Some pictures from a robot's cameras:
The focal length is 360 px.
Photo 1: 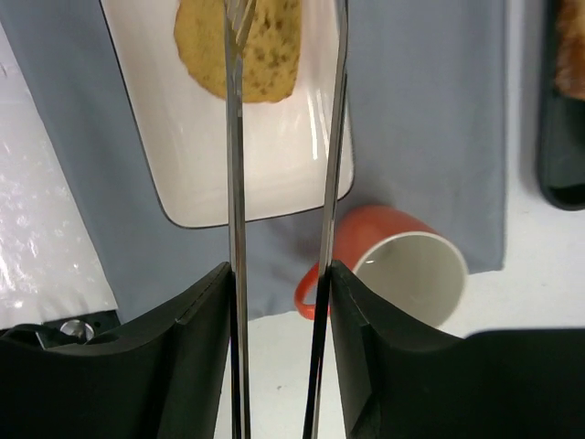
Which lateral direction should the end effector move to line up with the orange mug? right
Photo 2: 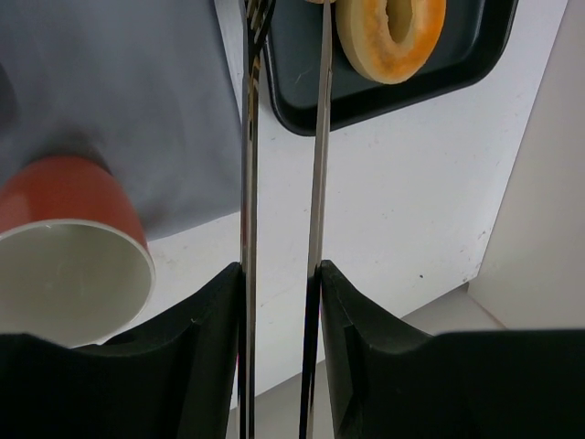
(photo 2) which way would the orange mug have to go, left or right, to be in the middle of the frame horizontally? right
